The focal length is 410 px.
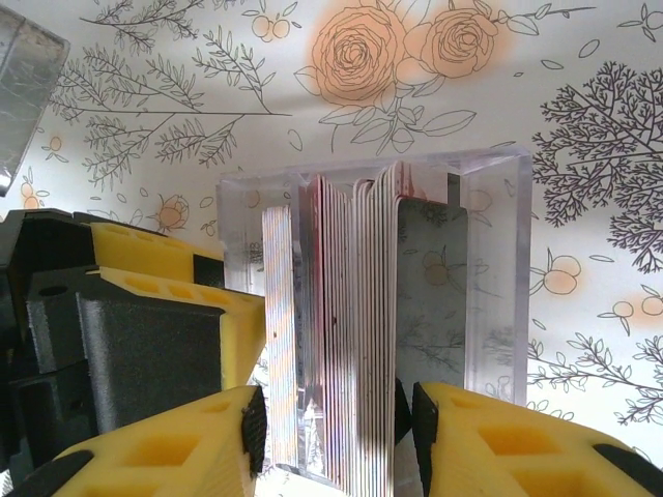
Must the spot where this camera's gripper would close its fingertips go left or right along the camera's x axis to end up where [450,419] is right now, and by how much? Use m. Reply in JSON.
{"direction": "right", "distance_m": 0.019}

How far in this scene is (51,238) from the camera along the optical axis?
146 millimetres

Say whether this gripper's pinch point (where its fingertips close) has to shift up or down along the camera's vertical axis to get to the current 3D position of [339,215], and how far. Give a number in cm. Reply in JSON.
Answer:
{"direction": "up", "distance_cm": 4.4}

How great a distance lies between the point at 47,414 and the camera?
4.19 inches

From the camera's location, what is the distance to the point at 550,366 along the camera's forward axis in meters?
0.154

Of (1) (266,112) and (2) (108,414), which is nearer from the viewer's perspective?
(2) (108,414)

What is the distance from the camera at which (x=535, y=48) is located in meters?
0.147

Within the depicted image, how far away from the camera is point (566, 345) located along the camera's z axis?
15.1 cm

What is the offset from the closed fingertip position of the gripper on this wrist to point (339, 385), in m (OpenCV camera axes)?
(0.000, 0.003, 0.021)

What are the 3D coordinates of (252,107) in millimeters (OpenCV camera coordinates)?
(-38, -65, 187)

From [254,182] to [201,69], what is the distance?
0.062 metres

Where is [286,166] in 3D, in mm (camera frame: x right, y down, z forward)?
(-22, -37, 183)

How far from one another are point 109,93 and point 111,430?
0.588 ft

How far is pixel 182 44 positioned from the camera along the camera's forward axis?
19.6cm

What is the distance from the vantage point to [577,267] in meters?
0.148

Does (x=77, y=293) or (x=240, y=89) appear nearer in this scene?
(x=77, y=293)

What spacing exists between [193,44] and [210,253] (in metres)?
0.102

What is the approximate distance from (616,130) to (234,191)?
6.16 inches

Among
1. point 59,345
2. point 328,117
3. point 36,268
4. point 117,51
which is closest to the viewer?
point 59,345

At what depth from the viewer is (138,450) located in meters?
0.065

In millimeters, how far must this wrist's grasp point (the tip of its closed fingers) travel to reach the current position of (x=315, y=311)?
30

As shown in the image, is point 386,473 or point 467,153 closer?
point 386,473

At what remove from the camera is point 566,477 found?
58 mm

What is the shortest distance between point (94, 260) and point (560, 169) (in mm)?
180

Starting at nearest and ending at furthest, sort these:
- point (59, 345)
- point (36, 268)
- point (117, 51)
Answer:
point (59, 345)
point (36, 268)
point (117, 51)

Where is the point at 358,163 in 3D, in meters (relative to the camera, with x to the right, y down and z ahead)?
(0.010, -0.036, 0.172)

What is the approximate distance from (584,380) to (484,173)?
0.284 ft
